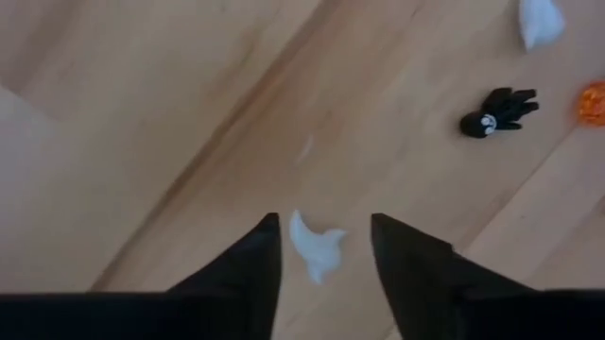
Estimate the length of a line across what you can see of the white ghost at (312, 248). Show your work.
Actual size ≈ 2.7 cm
Edge pixels: (292, 240), (340, 261)
Apparent size = sqrt((340 - 292)^2 + (261 - 240)^2) = 52 px
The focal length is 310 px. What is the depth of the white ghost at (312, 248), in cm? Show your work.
Distance from the camera = focal length * actual size / apparent size = 310 * 2.7 / 52 = 16.1 cm
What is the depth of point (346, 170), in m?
0.144
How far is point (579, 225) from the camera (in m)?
0.173
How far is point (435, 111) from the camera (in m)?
0.144
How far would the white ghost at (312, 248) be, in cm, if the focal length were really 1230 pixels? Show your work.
Distance from the camera = focal length * actual size / apparent size = 1230 * 2.7 / 52 = 63.9 cm
